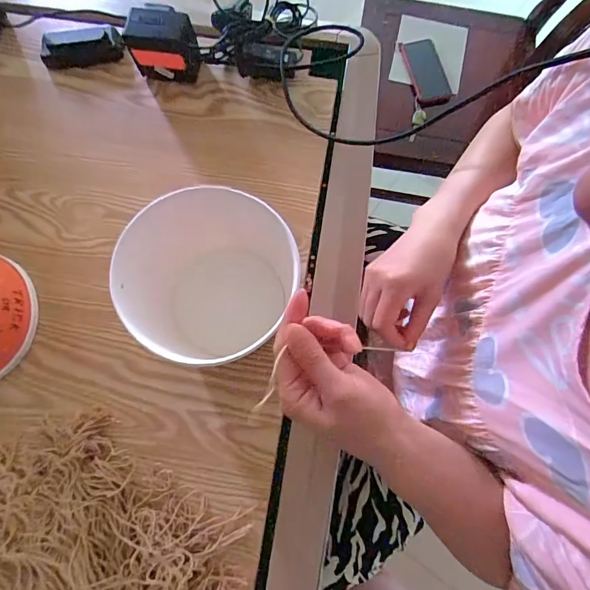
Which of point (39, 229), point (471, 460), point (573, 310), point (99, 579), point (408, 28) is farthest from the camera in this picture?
point (408, 28)

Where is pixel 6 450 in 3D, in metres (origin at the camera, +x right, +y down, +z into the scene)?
(-0.317, 0.170, 0.435)

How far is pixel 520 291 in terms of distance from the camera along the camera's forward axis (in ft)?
0.992

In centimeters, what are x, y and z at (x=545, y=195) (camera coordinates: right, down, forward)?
(18.3, -7.2, 28.9)

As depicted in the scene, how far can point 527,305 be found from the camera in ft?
0.969

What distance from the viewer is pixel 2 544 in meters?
0.369

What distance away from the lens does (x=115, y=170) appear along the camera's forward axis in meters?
0.519

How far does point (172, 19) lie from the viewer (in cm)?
48.8

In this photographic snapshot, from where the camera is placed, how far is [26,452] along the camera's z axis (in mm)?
431

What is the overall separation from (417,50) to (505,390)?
0.942m

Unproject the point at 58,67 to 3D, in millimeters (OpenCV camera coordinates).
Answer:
(-336, -322, 562)

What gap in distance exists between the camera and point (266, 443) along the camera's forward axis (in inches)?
17.39

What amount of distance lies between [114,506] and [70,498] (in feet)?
0.140

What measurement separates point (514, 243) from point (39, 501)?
497 mm

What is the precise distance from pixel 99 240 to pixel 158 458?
27.4 centimetres

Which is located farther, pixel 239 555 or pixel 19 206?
pixel 19 206

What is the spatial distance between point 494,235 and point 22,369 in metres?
0.521

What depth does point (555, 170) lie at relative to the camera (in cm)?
28.0

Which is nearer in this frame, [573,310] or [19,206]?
[573,310]

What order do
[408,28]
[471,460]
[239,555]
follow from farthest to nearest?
[408,28] → [239,555] → [471,460]

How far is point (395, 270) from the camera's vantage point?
13.49 inches

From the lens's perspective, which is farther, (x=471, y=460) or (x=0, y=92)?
(x=0, y=92)

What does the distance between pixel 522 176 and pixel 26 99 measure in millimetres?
633
